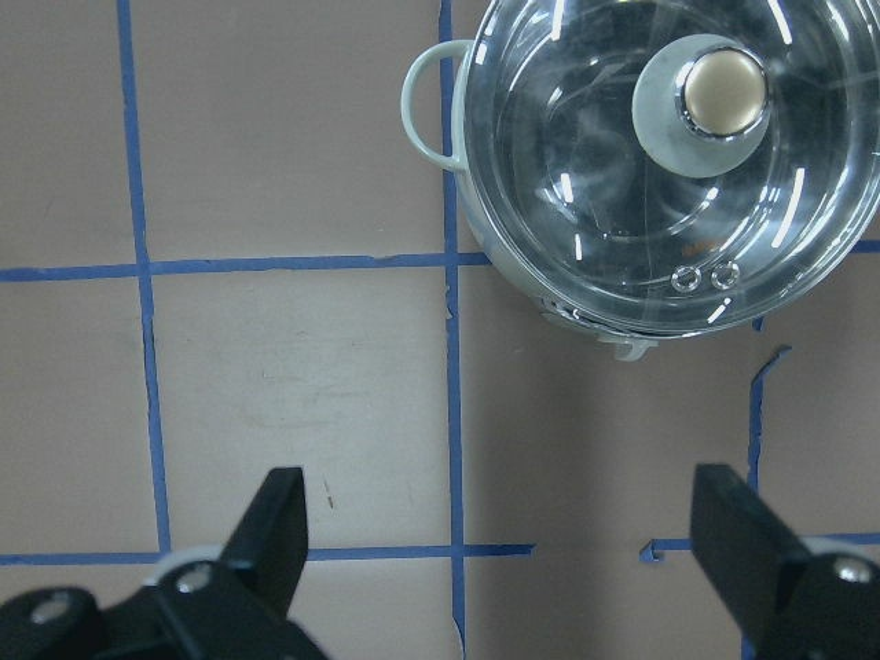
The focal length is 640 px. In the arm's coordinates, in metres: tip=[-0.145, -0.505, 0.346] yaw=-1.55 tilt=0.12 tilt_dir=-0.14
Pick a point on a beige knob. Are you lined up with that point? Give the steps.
Beige knob: pixel (725, 85)
Going straight down, the gripper lands at: (468, 339)
Gap right in the picture: about 0.114 m
Gap up in the picture: about 0.134 m
Picture right, in the arm's axes = (cos(yaw), sin(yaw)) = (cos(-1.55), sin(-1.55)) = (0.021, -1.000)
Picture up, in the arm's axes = (-sin(yaw), cos(yaw)) = (1.000, 0.021)
Move = gap right * picture right + gap up * picture up = 0.114 * (0.021, -1.000) + 0.134 * (1.000, 0.021) = (0.136, -0.111) m
Goal = tip + move = (-0.145, -0.505) + (0.136, -0.111) = (-0.009, -0.616) m
Length of the move = sqrt(0.136^2 + (-0.111)^2) = 0.176 m
Lined up (within 0.02 m)? 0.176 >= 0.02, so no
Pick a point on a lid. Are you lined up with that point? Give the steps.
Lid: pixel (674, 154)
Going straight down, the gripper lands at: (468, 339)
Gap right in the picture: about 0.098 m
Gap up in the picture: about 0.107 m
Picture right, in the arm's axes = (cos(yaw), sin(yaw)) = (cos(-1.55), sin(-1.55)) = (0.021, -1.000)
Picture up, in the arm's axes = (-sin(yaw), cos(yaw)) = (1.000, 0.021)
Move = gap right * picture right + gap up * picture up = 0.098 * (0.021, -1.000) + 0.107 * (1.000, 0.021) = (0.109, -0.096) m
Goal = tip + move = (-0.145, -0.505) + (0.109, -0.096) = (-0.036, -0.601) m
Length of the move = sqrt(0.109^2 + (-0.096)^2) = 0.145 m
Lined up (within 0.02 m)? 0.145 >= 0.02, so no
